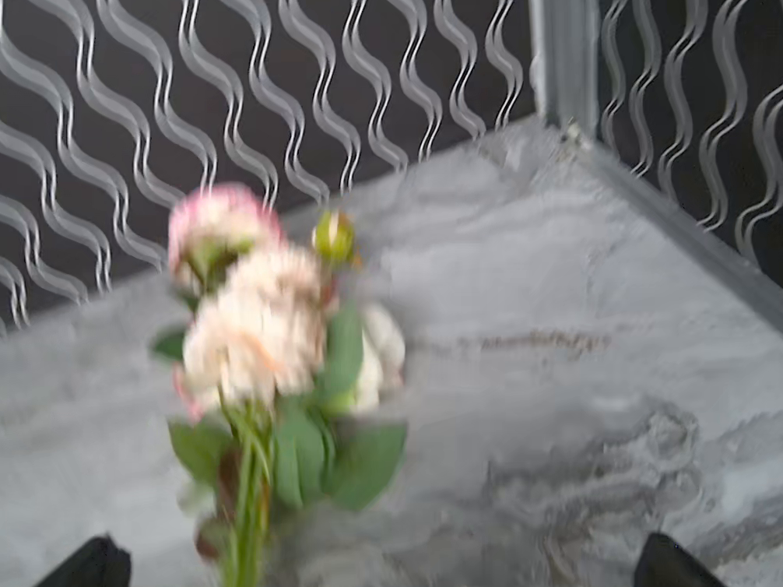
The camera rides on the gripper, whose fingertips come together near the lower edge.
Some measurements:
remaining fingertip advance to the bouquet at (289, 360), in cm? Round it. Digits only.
15
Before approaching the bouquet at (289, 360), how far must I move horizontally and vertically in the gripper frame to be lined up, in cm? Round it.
left by 5, down by 7
